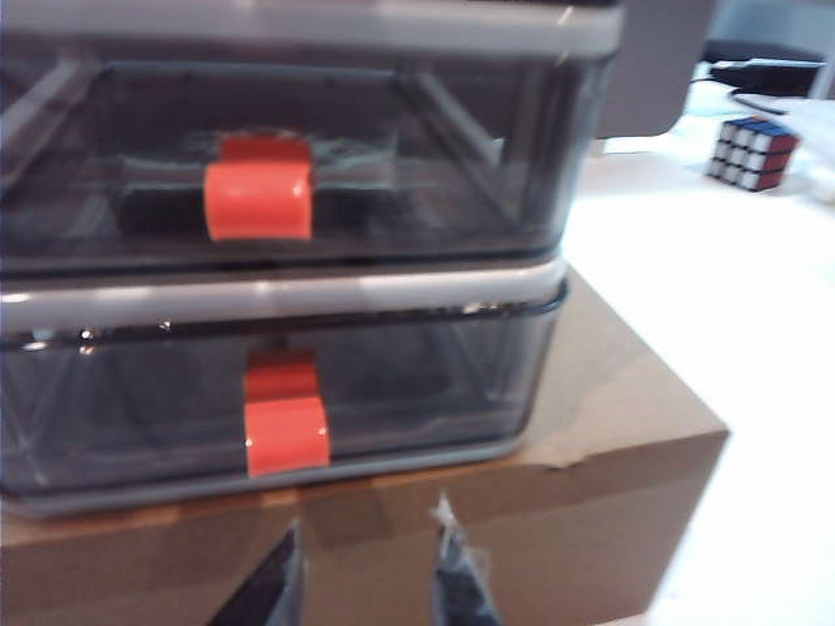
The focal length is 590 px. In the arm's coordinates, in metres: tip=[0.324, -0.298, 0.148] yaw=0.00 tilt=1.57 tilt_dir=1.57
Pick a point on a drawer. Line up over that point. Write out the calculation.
Drawer: pixel (287, 249)
Spot straight below the gripper: below the picture
Error right in the picture ≈ -0.022 m
Error up in the picture ≈ 0.045 m
Picture right, in the arm's axes = (cos(yaw), sin(yaw)) = (cos(0.00), sin(0.00)) = (1.000, 0.000)
Picture up, in the arm's axes = (-sin(yaw), cos(yaw)) = (0.000, 1.000)
Move = error right × picture right + error up × picture up = -0.022 × (1.000, 0.000) + 0.045 × (0.000, 1.000) = (-0.022, 0.045) m
Goal = tip + move = (0.324, -0.298) + (-0.022, 0.045) = (0.302, -0.253) m
Length of the move = √((-0.022)² + 0.045²) = 0.050 m
Lined up before moving (within 0.02 m)? 0.050 ≥ 0.02, so no
